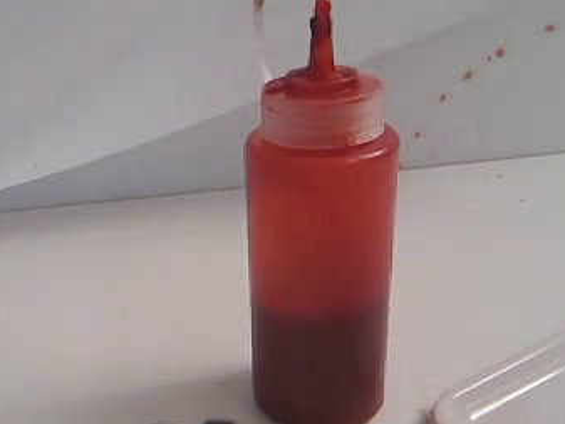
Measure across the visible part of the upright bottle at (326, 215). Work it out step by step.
Physical size ~ 6.5 cm
Opposite edges: (246, 211), (394, 219)
Size in pixels = sqrt((394 - 246)**2 + (219 - 211)**2) = 148 px
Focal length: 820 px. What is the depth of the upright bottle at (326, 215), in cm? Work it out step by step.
Distance = focal length * physical size / size in pixels = 820 * 6.5 / 148 = 36.0 cm
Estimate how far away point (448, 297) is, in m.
0.511
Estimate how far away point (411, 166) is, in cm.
68.4
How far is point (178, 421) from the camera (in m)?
0.421
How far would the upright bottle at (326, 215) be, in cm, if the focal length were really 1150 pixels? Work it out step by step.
Distance = focal length * physical size / size in pixels = 1150 * 6.5 / 148 = 50.5 cm
